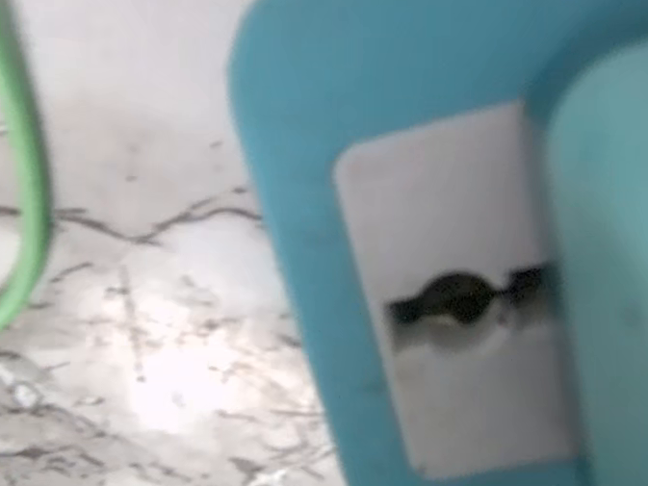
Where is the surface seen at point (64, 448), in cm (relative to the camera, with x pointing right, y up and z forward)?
(-4.7, -3.5, 11.8)

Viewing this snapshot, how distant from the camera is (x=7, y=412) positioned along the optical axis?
0.382 ft

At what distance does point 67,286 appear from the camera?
105mm

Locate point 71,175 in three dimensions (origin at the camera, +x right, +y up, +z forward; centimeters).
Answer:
(-3.8, 0.9, 9.8)

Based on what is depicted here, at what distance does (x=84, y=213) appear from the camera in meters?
0.100

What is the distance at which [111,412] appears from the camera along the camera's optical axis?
4.43 inches

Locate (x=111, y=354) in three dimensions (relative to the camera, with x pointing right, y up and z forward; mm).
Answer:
(-35, -17, 108)

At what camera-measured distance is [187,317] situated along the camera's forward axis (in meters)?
0.103

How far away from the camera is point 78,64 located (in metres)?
0.092

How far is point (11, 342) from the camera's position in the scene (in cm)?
11.1

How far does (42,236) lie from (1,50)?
26 mm

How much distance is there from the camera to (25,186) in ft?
0.321

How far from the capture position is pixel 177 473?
0.377 ft
